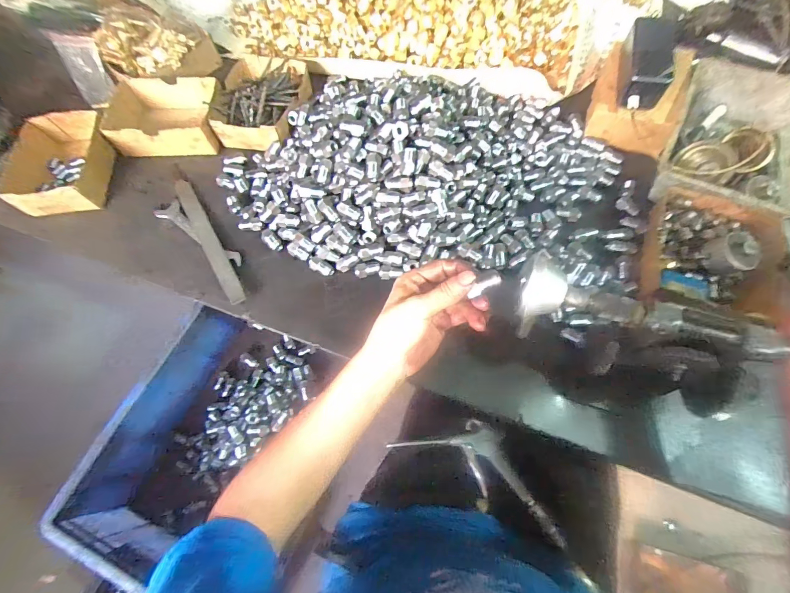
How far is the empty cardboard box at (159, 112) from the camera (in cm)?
61.7
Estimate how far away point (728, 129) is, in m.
0.48
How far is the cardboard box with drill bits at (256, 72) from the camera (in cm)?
61.7
